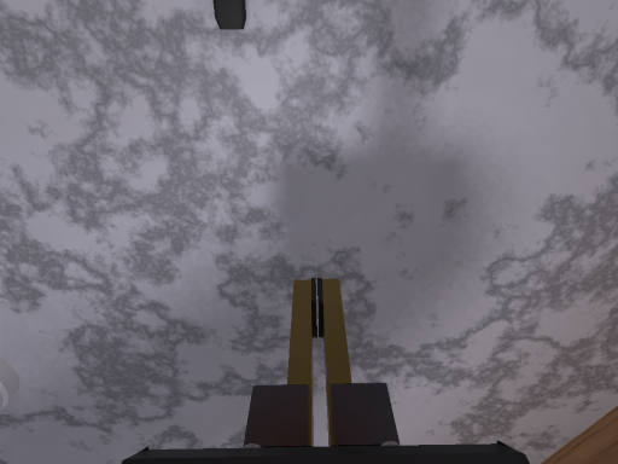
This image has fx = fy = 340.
1. Say how far the point at column 13, row 58 is from the point at column 465, row 114. Give it in millimetres. Return JSON.
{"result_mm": 299}
2. How far does the camera sit from the point at column 133, row 303, in millimetres? Return JSON.
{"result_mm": 319}
3. Checking: how far is the point at column 530, row 112 from my camera right now, in millimetres? Return JSON.
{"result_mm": 240}
4. Distance of the point at column 410, row 262 from the lens, in millimetres? Return JSON.
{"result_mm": 301}
5. Let me know the depth of the point at column 296, row 199. Give it in millimetres. Return JSON.
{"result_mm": 270}
6. Is the point at column 13, row 58 less than 100 mm out from the lens? Return JSON.
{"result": false}
7. How far into the scene is the point at column 465, row 114, counting from the camera, in millimetres? Return JSON.
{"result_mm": 240}
